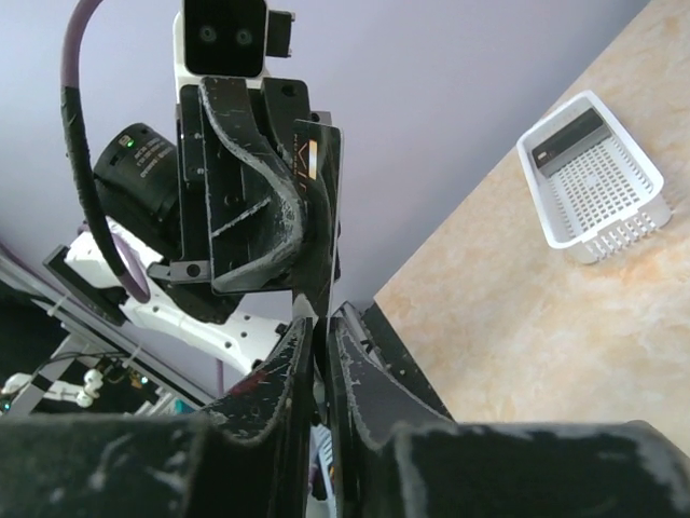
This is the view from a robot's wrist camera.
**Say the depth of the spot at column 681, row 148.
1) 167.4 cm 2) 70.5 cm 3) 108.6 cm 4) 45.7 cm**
4

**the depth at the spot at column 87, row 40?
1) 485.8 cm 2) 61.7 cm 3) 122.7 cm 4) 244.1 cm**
2

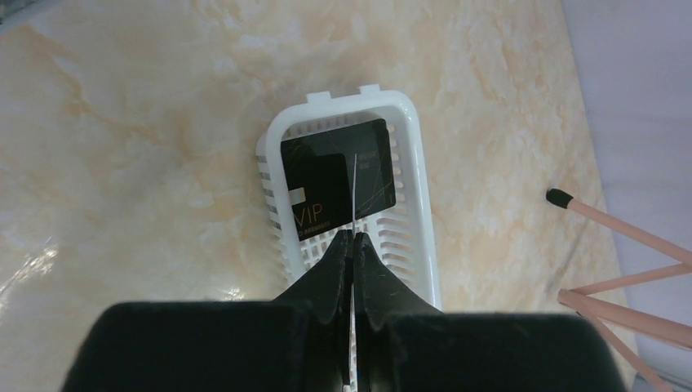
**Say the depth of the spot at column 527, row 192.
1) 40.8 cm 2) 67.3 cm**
1

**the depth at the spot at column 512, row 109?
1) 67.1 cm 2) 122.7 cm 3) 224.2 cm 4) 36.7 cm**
4

